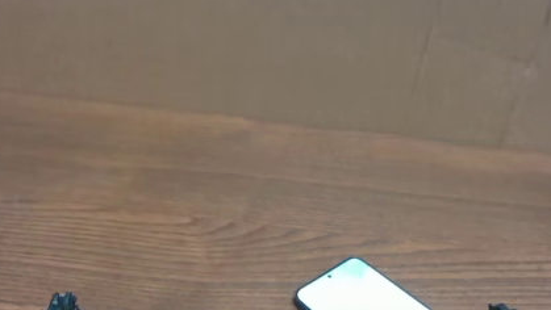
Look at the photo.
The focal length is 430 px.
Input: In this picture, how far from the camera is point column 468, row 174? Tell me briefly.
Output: I'd estimate 532 mm.
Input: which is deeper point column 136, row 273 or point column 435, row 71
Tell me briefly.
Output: Farther: point column 435, row 71
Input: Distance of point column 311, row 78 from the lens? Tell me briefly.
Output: That's 596 mm.
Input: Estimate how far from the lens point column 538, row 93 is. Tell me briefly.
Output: 585 mm, roughly.
